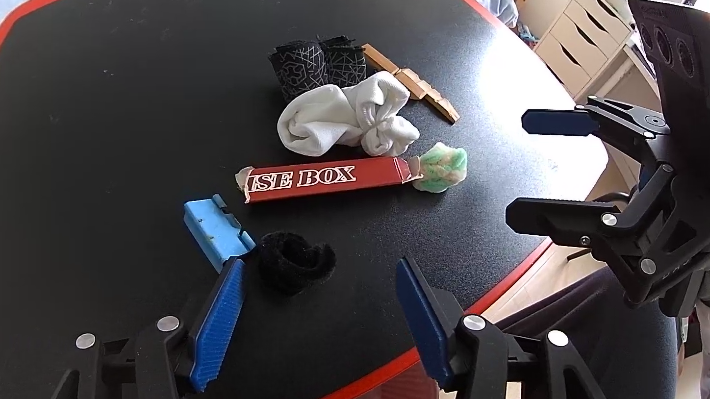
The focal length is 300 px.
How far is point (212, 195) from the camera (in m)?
0.141
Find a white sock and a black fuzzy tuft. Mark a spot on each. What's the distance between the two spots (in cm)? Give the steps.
White sock: pixel (347, 123), depth: about 14.6 cm
Black fuzzy tuft: pixel (296, 260), depth: about 11.9 cm
Offset in the image plane: about 6.5 cm
Depth offset = 14.6 - 11.9 = 2.7 cm
Total distance = sqrt(offset in the image plane^2 + depth offset^2) = sqrt(6.5^2 + 2.7^2) = 7.0 cm
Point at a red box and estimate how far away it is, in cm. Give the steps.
Pixel: (325, 179)
Opposite edges: (326, 162), (329, 193)
Apparent size = sqrt((329 - 326)^2 + (193 - 162)^2) = 31 px
True size: about 1.5 cm
Depth = focal length * true size / apparent size = 300 * 1.5 / 31 = 14.5 cm
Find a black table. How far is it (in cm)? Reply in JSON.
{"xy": [73, 103], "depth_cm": 14.6}
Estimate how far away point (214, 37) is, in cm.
19.9
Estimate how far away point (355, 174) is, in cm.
14.4
